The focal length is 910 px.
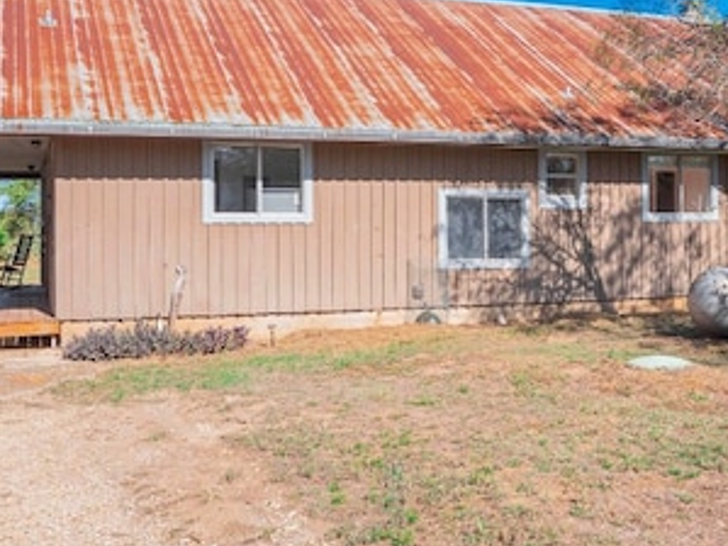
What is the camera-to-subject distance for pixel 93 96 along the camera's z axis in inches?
453

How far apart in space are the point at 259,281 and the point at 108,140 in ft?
8.48

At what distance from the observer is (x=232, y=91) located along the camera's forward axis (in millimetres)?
12297

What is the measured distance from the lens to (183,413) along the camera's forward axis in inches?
313

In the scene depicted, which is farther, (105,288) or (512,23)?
(512,23)

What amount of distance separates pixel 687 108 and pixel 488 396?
26.7ft

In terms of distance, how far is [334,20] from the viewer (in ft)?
51.6

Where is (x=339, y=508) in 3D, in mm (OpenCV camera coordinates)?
(-127, 1306, 5190)

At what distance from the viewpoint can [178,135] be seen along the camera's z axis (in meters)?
11.2

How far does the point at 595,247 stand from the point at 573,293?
779 mm

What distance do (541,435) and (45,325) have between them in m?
7.07

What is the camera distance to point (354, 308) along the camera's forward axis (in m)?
12.5

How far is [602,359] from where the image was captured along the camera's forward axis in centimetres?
958

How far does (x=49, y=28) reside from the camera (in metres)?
13.4

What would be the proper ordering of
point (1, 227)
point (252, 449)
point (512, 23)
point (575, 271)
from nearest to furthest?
point (252, 449) < point (575, 271) < point (512, 23) < point (1, 227)

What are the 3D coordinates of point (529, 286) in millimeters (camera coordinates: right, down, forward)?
(2453, 187, 13341)

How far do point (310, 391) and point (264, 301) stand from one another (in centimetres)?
368

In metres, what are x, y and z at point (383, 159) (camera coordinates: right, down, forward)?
(0.28, -1.58, 12.56)

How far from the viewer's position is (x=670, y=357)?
959 cm

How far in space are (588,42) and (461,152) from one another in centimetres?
547

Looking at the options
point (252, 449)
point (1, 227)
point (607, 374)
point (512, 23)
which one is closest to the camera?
point (252, 449)

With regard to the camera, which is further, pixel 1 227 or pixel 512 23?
pixel 1 227
